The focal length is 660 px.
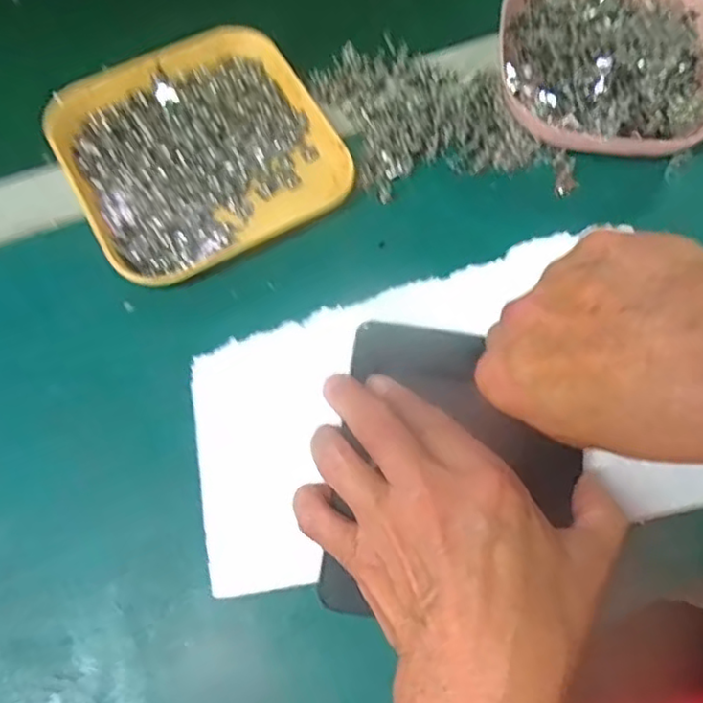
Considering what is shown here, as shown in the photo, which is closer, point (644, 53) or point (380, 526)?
point (380, 526)

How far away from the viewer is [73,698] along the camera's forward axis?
0.288 meters

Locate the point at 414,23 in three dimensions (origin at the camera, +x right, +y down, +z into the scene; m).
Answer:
(0.045, -0.236, 0.475)

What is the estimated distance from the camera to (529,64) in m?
0.399

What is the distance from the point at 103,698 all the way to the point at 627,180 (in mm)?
389

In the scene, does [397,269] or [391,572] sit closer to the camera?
[391,572]

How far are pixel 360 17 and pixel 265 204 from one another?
18.6cm

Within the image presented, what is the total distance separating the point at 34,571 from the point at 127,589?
46 mm

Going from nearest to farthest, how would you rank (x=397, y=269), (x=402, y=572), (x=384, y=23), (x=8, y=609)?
1. (x=402, y=572)
2. (x=8, y=609)
3. (x=397, y=269)
4. (x=384, y=23)

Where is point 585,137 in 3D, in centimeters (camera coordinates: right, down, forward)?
(13.4, -12.2, 37.6)

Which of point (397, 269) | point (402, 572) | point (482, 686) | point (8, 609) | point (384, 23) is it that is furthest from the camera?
point (384, 23)

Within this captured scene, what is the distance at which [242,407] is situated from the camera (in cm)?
31.7

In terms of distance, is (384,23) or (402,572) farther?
(384,23)

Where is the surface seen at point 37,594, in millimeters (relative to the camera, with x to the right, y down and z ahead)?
(-146, 113, 306)

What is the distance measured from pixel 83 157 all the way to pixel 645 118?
324mm

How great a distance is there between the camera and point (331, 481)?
0.267 metres

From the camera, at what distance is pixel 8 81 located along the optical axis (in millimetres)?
436

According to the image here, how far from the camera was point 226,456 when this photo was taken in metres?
0.308

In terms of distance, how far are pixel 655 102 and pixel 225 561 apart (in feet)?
1.124

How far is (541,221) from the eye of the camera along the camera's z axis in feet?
1.273

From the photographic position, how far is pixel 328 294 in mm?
366

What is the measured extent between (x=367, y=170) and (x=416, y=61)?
90 millimetres

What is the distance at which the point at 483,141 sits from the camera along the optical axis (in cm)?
39.4
